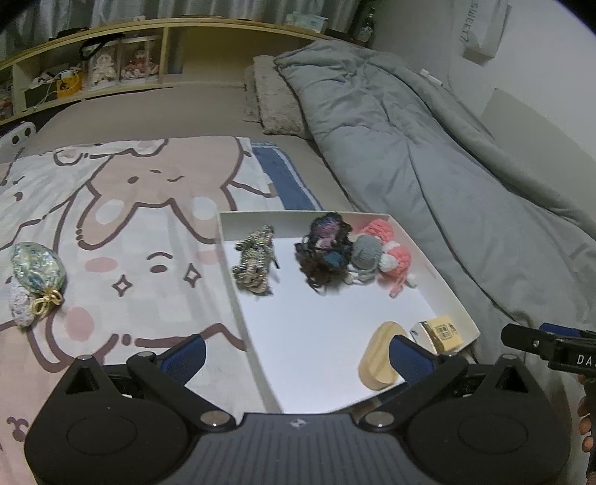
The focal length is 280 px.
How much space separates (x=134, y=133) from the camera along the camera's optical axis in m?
0.57

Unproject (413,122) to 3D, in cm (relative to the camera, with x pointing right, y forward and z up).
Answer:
(29.5, 59.2, 38.1)

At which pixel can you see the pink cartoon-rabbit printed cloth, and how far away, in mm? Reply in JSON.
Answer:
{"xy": [123, 231], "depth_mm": 355}

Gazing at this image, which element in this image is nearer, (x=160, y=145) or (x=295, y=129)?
(x=160, y=145)

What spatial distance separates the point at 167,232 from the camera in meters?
0.38

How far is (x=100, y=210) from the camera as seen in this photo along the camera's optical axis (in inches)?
14.48

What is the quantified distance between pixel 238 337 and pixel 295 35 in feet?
3.75

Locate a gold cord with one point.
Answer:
[45,303]

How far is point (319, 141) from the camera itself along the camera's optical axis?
2.173 feet

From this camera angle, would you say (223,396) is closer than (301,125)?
Yes

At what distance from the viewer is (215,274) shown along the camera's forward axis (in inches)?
13.57

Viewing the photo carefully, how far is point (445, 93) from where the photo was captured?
693 millimetres

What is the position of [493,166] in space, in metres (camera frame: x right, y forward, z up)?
(0.514, 0.558, 0.279)

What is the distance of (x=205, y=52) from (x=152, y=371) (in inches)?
55.48

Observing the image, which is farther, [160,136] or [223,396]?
[160,136]

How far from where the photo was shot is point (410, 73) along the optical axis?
675 mm

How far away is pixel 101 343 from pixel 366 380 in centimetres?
30.0

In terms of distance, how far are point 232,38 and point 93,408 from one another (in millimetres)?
1432

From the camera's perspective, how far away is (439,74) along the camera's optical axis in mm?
817
